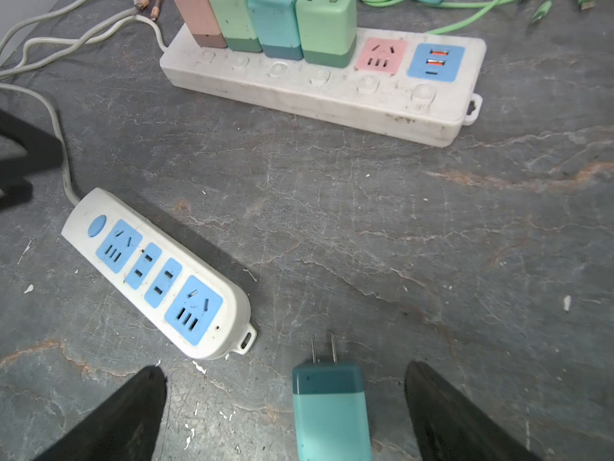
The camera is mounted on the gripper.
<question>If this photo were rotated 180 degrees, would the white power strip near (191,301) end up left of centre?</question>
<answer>no</answer>
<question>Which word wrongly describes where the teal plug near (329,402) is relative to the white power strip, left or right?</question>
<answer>left</answer>
